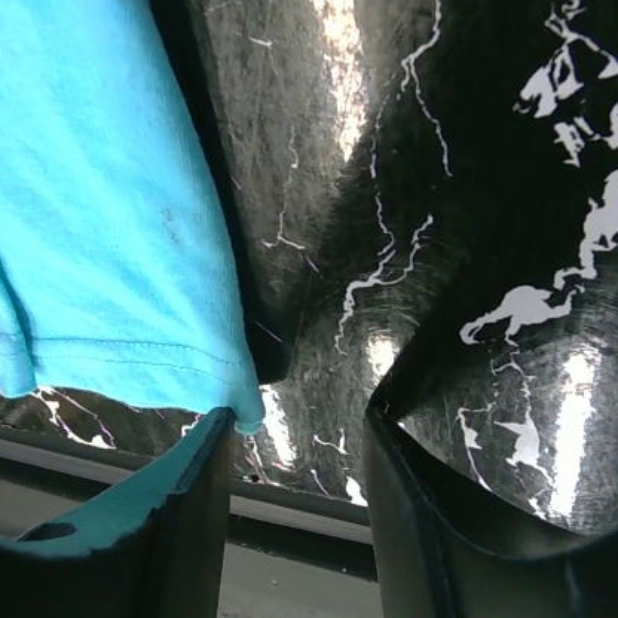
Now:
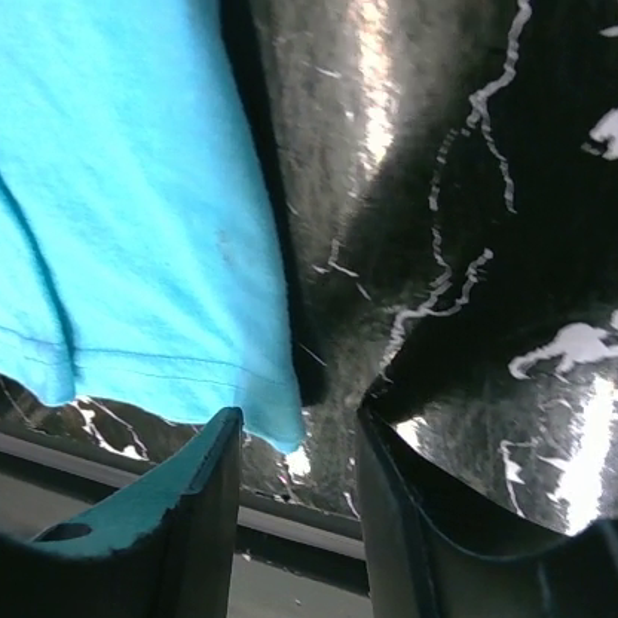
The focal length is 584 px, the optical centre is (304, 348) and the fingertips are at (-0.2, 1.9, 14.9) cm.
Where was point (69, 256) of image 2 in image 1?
[18, 243]
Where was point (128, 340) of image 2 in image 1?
[85, 327]
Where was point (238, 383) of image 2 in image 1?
[196, 366]
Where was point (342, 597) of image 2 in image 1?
[319, 575]
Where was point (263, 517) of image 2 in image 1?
[235, 500]
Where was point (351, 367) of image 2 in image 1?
[307, 342]
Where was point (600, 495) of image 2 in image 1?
[555, 456]
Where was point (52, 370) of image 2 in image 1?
[10, 361]
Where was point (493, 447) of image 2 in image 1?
[451, 415]
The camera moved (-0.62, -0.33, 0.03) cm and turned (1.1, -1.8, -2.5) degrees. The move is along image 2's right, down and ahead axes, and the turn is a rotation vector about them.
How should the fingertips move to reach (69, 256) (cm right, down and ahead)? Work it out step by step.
Match in image 1: (18, 243)
Lens distortion: small
Corrected for the turn = (18, 243) rotated by (-1.1, 1.8, 2.5) degrees = (46, 244)
Disparity in x = 46 - 69 = -23 px
Pixels from centre = 46 - 304 = -258 px
Depth = (focal length * move right - pixels from centre * move ahead) / disparity = (584 * (-0.62) - (-258) * 0.03) / (-23) = (-362.08 - (-7.74)) / (-23) = -354.34 / (-23) = 15.4 cm
Right of the camera = (x - centre x) * depth / focal length = (69 - 304) * 15.4 / 584 = -6.2 cm
Down from the camera = (y - centre y) * depth / focal length = (256 - 348) * 15.4 / 584 = -2.4 cm
Offset = (right, down, depth) - fingertips = (-6.2, -2.4, 15.4) - (-0.2, 1.9, 14.9) = (-6.0, -4.3, 0.5) cm
Is that point where the fingertips would close? no
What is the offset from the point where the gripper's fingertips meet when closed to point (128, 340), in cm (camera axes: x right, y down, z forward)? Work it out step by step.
Match in image 1: (85, 327)
Lens distortion: small
Corrected for the turn = (85, 327) rotated by (-1.1, 1.8, 2.5) degrees = (107, 329)
Disparity in x = 107 - 128 = -21 px
Pixels from centre = 107 - 304 = -197 px
Depth = (focal length * move right - pixels from centre * move ahead) / disparity = (584 * (-0.62) - (-197) * 0.03) / (-21) = (-362.08 - (-5.91)) / (-21) = -356.17 / (-21) = 17.0 cm
Right of the camera = (x - centre x) * depth / focal length = (128 - 304) * 17.0 / 584 = -5.1 cm
Down from the camera = (y - centre y) * depth / focal length = (340 - 348) * 17.0 / 584 = -0.2 cm
Offset = (right, down, depth) - fingertips = (-5.1, -0.2, 17.0) - (-0.2, 1.9, 14.9) = (-4.9, -2.1, 2.1) cm
Is that point where the fingertips would close? no
